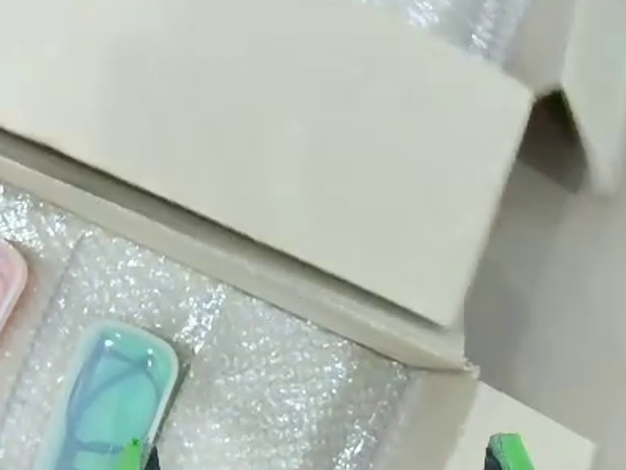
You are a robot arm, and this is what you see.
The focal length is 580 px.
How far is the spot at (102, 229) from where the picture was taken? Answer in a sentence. In camera coordinates, the spot at (102, 229) has a depth of 0.345 metres.
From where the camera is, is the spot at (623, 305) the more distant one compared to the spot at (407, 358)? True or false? true
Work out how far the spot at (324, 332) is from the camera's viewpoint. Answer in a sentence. The spot at (324, 332) lies at roughly 0.345 metres from the camera.
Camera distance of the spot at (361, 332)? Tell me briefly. The spot at (361, 332) is at a depth of 0.310 metres.
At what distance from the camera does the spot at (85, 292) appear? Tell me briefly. The depth at the spot at (85, 292) is 0.338 metres.
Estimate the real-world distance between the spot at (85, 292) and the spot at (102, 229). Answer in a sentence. As the crow flies, the spot at (85, 292) to the spot at (102, 229) is 0.041 metres.
